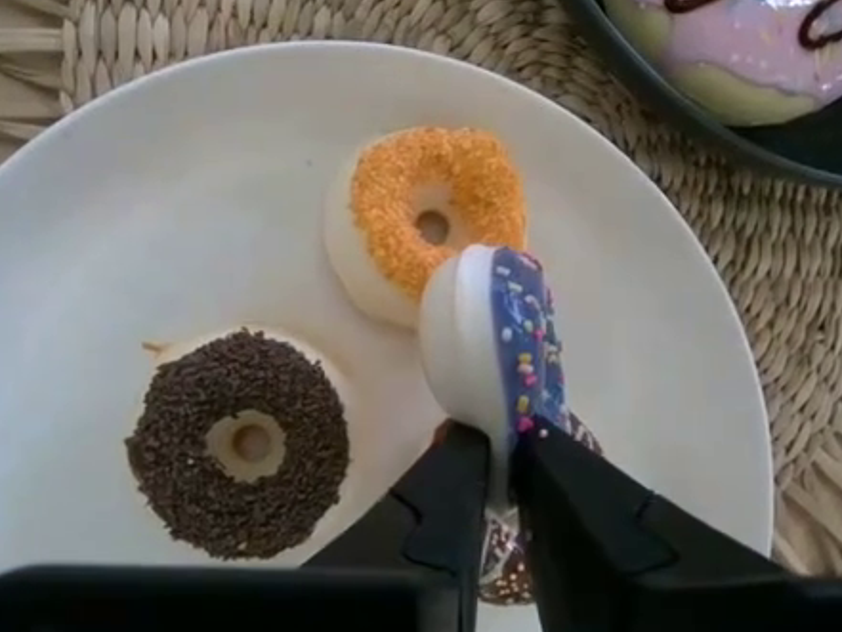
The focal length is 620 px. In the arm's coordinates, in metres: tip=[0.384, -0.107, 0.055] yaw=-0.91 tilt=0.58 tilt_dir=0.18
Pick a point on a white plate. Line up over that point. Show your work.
White plate: pixel (33, 270)
Spot straight below the gripper: (406, 439)
Gap right in the image ≈ -0.083 m
Gap up in the image ≈ 0.034 m
Image right, in the arm's axes = (cos(yaw), sin(yaw)) = (cos(-0.91), sin(-0.91)) = (0.614, -0.790)
Image up, in the arm's axes = (-sin(yaw), cos(yaw)) = (0.790, 0.614)
Move = gap right × image right + gap up × image up = -0.083 × (0.614, -0.790) + 0.034 × (0.790, 0.614) = (-0.024, 0.086) m
Target = tip + move = (0.384, -0.107) + (-0.024, 0.086) = (0.360, -0.021) m
Length of the move = √((-0.024)² + 0.086²) = 0.089 m
Lined up already (within 0.02 m)? 0.089 ≥ 0.02, so no
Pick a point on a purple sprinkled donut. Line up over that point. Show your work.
Purple sprinkled donut: pixel (497, 346)
Spot straight below the gripper: (406, 439)
Gap right in the image ≈ -0.003 m
Gap up in the image ≈ 0.014 m
Image right, in the arm's axes = (cos(yaw), sin(yaw)) = (cos(-0.91), sin(-0.91)) = (0.614, -0.790)
Image up, in the arm's axes = (-sin(yaw), cos(yaw)) = (0.790, 0.614)
Move = gap right × image right + gap up × image up = -0.003 × (0.614, -0.790) + 0.014 × (0.790, 0.614) = (0.009, 0.011) m
Target = tip + move = (0.384, -0.107) + (0.009, 0.011) = (0.393, -0.096) m
Length of the move = √(0.009² + 0.011²) = 0.014 m
Lined up already (within 0.02 m)? 0.014 < 0.02, so yes
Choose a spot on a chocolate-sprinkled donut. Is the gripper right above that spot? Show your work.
Chocolate-sprinkled donut: pixel (235, 442)
Spot straight below the gripper: (406, 439)
Gap right in the image ≈ -0.041 m
Gap up in the image ≈ -0.001 m
Image right, in the arm's axes = (cos(yaw), sin(yaw)) = (cos(-0.91), sin(-0.91)) = (0.614, -0.790)
Image up, in the arm's axes = (-sin(yaw), cos(yaw)) = (0.790, 0.614)
Move = gap right × image right + gap up × image up = -0.041 × (0.614, -0.790) + (-0.001) × (0.790, 0.614) = (-0.026, 0.032) m
Target = tip + move = (0.384, -0.107) + (-0.026, 0.032) = (0.358, -0.075) m
Length of the move = √((-0.026)² + 0.032²) = 0.041 m
Lined up (within 0.02 m)? 0.041 ≥ 0.02, so no
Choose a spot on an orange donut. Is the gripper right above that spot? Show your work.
Orange donut: pixel (421, 210)
Spot straight below the gripper: (406, 439)
Gap right in the image ≈ -0.004 m
Gap up in the image ≈ 0.050 m
Image right, in the arm's axes = (cos(yaw), sin(yaw)) = (cos(-0.91), sin(-0.91)) = (0.614, -0.790)
Image up, in the arm's axes = (-sin(yaw), cos(yaw)) = (0.790, 0.614)
Move = gap right × image right + gap up × image up = -0.004 × (0.614, -0.790) + 0.050 × (0.790, 0.614) = (0.037, 0.034) m
Target = tip + move = (0.384, -0.107) + (0.037, 0.034) = (0.421, -0.073) m
Length of the move = √(0.037² + 0.034²) = 0.050 m
Lined up (within 0.02 m)? 0.050 ≥ 0.02, so no
